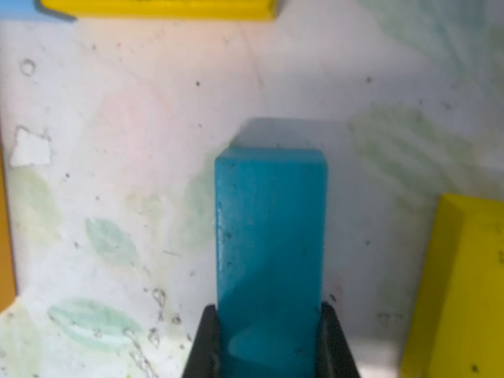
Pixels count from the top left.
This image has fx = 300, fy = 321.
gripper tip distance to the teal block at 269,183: 45 millimetres
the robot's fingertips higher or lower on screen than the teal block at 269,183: lower
